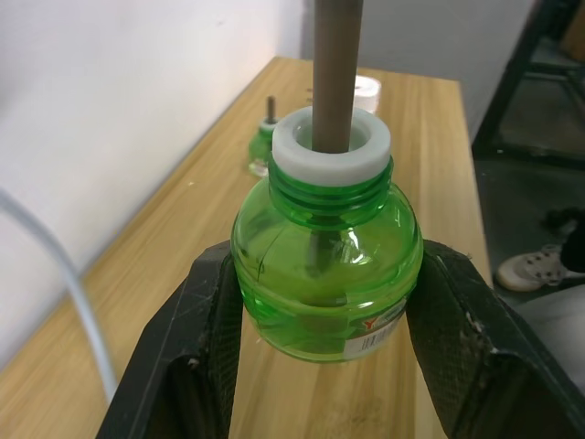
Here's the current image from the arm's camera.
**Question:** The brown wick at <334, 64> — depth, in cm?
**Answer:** Approx. 5.8 centimetres.

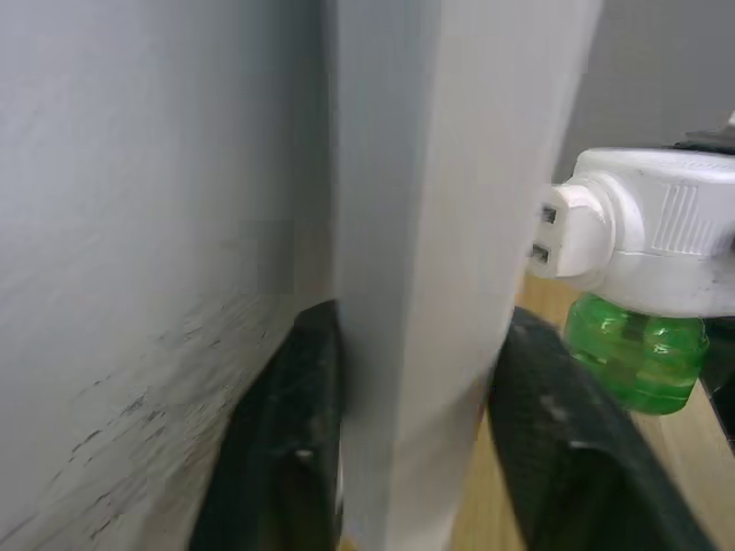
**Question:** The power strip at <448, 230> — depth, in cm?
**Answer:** Approx. 6.3 centimetres.

